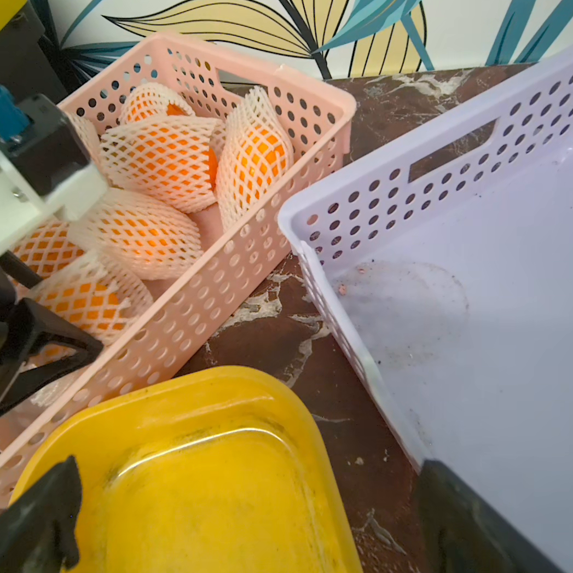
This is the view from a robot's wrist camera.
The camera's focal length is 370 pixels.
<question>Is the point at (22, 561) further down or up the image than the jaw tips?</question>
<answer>down</answer>
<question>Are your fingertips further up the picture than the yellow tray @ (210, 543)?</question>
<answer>yes</answer>
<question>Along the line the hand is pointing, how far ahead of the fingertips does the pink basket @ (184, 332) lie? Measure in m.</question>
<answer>0.15 m</answer>
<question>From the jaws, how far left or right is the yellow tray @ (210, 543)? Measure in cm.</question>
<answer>left by 2 cm</answer>
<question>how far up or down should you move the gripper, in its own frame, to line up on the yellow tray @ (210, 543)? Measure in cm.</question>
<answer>down by 14 cm</answer>
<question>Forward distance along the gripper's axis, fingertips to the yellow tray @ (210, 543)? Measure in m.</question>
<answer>0.06 m</answer>
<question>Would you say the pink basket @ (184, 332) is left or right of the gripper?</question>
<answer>left</answer>
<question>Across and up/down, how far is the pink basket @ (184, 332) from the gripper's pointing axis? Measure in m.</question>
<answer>left by 0.04 m / down by 0.06 m</answer>
